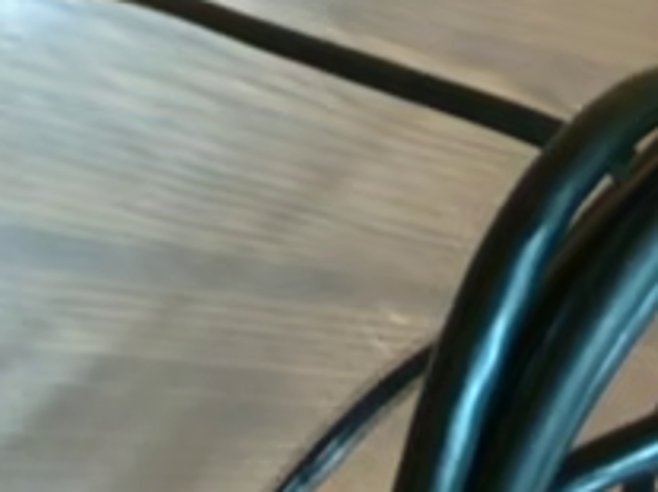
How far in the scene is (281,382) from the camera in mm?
313

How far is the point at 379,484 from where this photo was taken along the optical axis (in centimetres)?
33.4

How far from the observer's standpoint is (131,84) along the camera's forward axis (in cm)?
28.2

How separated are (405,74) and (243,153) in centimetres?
5.7

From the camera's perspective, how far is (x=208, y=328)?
29.9 cm

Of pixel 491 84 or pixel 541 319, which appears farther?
pixel 491 84

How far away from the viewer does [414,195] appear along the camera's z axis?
333mm

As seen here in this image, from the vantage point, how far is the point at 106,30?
10.92 inches

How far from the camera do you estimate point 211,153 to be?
296 millimetres

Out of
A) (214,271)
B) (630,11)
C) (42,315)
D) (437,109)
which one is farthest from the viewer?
(630,11)

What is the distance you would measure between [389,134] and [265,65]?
4.8 cm

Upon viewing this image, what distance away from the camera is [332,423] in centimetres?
32.2

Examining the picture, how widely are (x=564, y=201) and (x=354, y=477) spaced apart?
0.260 meters

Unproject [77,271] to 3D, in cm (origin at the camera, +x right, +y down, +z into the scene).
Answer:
(-6.5, 0.7, 27.8)

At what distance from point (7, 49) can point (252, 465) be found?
135 millimetres

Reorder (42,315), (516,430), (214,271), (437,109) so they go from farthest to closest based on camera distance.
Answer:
(437,109) → (214,271) → (42,315) → (516,430)

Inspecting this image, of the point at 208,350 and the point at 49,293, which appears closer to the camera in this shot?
the point at 49,293

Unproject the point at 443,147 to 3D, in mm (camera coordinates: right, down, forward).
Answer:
(38, -32, 338)

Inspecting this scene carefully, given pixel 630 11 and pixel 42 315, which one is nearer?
pixel 42 315

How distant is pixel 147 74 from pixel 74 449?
102 millimetres

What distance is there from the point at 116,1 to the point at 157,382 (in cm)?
10.3

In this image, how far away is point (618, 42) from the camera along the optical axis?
1.231 feet

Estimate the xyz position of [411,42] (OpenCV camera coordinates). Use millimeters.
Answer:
(27, -64, 327)
